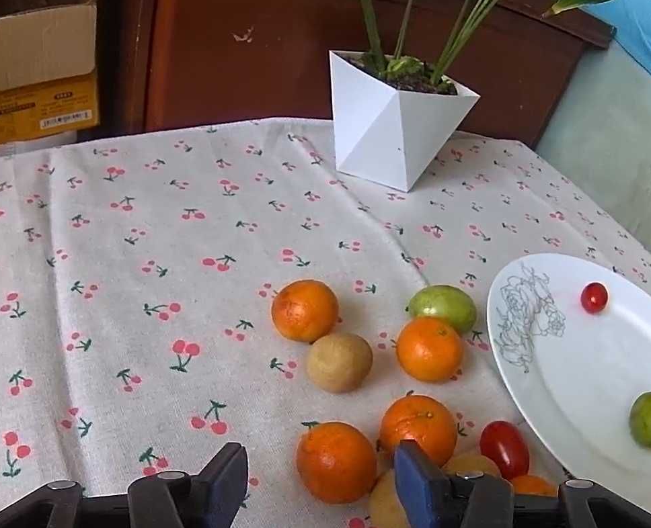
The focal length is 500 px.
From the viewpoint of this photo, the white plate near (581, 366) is 10.6 inches away.
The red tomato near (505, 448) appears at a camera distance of 7.8 inches.
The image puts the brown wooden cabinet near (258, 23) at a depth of 13.1 inches.
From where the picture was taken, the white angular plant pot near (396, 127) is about 13.2 inches away.
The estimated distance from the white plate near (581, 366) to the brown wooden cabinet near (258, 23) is 12.4 inches.
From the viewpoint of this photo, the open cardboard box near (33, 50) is 14.4 inches away.
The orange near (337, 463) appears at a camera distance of 6.5 inches.
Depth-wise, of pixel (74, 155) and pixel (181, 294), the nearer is pixel (181, 294).
